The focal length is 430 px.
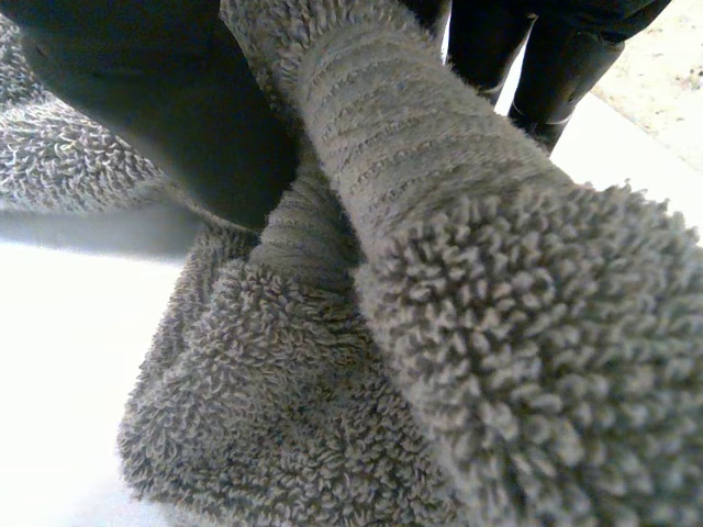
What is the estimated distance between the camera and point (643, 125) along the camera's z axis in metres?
0.527

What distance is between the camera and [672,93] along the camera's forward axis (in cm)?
49.9

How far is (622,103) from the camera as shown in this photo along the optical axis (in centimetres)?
53.5

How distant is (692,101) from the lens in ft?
1.609

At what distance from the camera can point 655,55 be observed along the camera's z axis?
49.9 centimetres

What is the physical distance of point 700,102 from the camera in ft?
1.595
